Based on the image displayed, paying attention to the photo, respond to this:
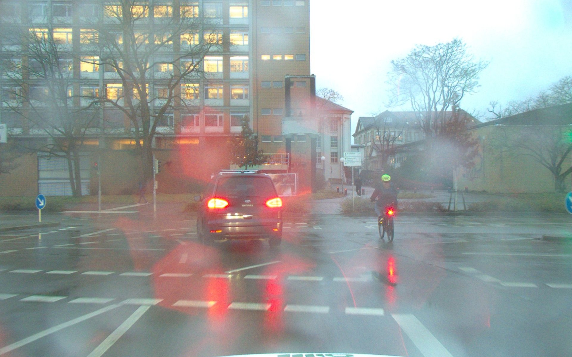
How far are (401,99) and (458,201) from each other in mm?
33027

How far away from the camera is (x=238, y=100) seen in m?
66.9

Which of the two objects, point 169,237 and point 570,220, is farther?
point 570,220

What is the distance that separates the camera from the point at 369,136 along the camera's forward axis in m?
12.3

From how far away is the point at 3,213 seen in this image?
1738 cm

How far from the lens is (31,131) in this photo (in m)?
19.4

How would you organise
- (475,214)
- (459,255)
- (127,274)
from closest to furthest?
(127,274)
(459,255)
(475,214)

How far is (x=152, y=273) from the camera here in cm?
805

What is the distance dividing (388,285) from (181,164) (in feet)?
144

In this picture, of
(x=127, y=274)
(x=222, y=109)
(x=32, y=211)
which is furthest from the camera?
(x=222, y=109)

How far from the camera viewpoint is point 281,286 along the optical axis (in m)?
10.3

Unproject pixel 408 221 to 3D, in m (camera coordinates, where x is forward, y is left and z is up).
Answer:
(12.07, -2.97, -1.11)

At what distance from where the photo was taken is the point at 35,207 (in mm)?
19363

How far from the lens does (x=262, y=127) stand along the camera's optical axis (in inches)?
2629

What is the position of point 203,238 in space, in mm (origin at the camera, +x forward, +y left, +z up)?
(10179, 1841, -1261)

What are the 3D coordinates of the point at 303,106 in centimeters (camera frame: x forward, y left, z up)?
(6707, -178, 922)

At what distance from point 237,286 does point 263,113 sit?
59.8 metres

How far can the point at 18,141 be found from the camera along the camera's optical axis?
19.2m

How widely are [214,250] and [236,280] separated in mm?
778

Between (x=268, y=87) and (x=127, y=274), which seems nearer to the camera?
(x=127, y=274)

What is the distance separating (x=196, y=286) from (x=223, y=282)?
0.57 metres

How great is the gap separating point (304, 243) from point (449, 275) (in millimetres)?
3705

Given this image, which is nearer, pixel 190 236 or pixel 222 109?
pixel 190 236
